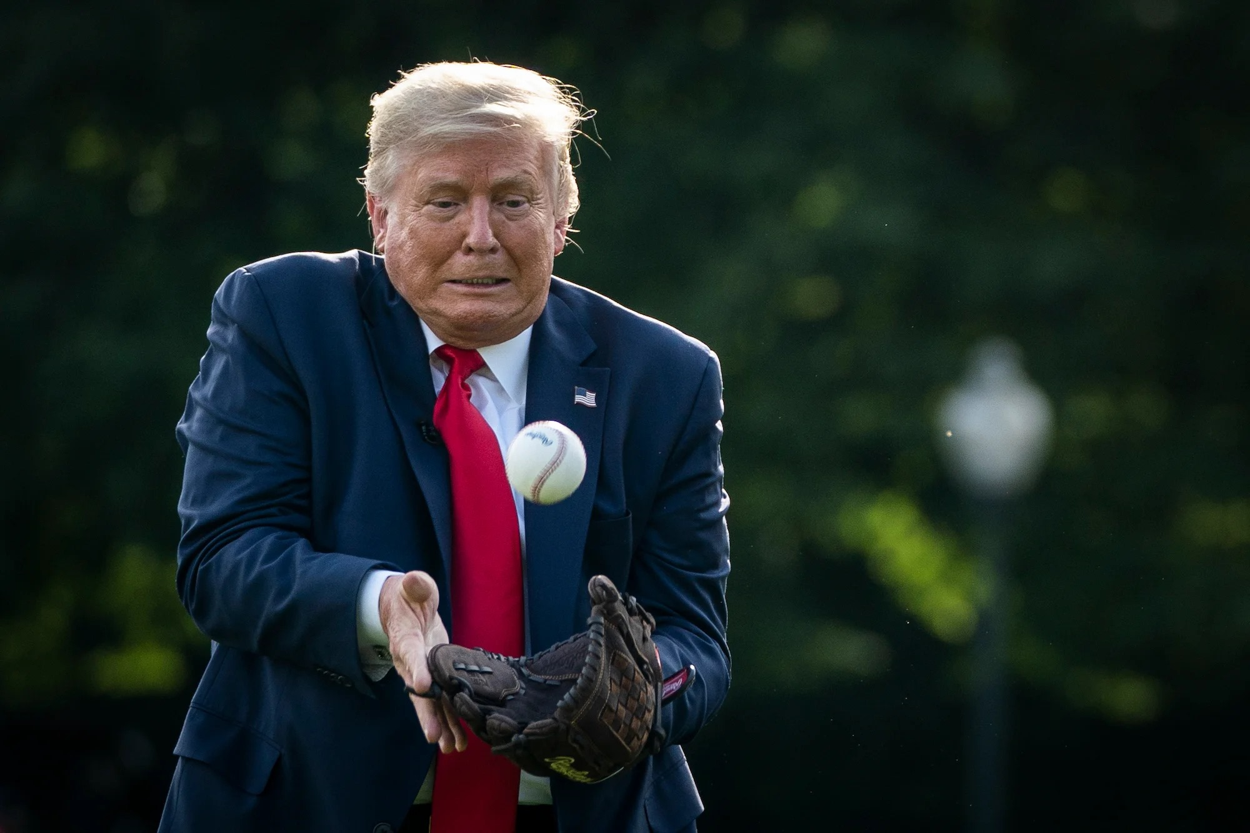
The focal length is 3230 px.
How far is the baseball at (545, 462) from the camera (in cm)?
638.7
